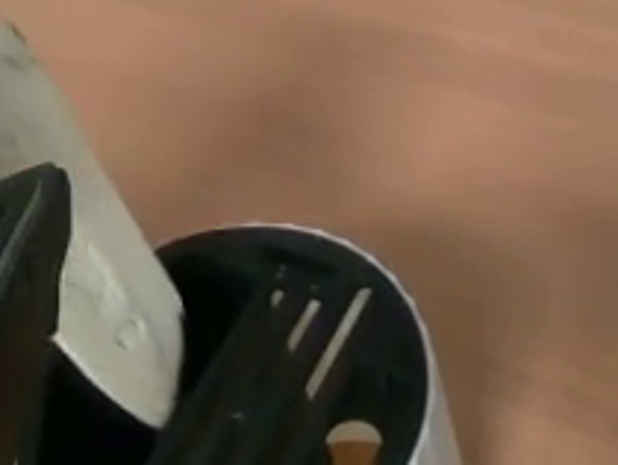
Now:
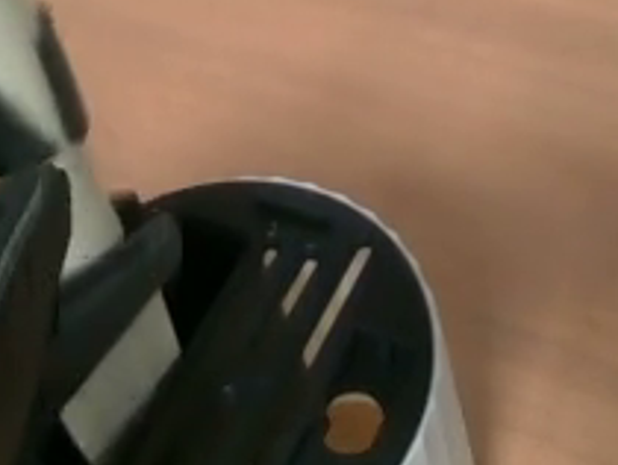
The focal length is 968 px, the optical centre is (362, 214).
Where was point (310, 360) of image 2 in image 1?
[312, 392]
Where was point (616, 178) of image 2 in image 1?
[615, 227]
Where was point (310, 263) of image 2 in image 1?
[314, 303]
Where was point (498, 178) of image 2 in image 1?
[501, 227]
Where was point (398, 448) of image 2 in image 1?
out of view
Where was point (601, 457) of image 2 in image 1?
out of view
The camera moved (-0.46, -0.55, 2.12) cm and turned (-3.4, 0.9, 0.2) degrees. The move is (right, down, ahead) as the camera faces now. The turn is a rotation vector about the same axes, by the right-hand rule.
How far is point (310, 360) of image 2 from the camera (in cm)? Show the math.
In image 1: (312, 392)
Lens distortion: small
With the camera's turn undone = (312, 392) rotated by (3.4, -0.9, -0.2) degrees = (298, 334)
Shift in y = 334 − 360 = -26 px
Pixels from centre = 334 − 214 = 120 px
Depth = (focal length × move down − pixels from centre × move ahead) ÷ shift = (968 × (-0.55) − 120 × 2.12) ÷ (-26) = (-532.4 − 254.4) ÷ (-26) = -786.8 ÷ (-26) = 30.3 cm
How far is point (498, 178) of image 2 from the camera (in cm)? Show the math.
In image 1: (501, 227)
Lens distortion: small
With the camera's turn undone = (501, 227) rotated by (3.4, -0.9, -0.2) degrees = (486, 169)
Shift in x = 486 − 498 = -12 px
Pixels from centre = 486 − 362 = 124 px
Depth = (focal length × move right − pixels from centre × move ahead) ÷ shift = (968 × (-0.46) − 124 × 2.12) ÷ (-12) = (-445.28 − 262.88) ÷ (-12) = -708.16 ÷ (-12) = 59.0 cm
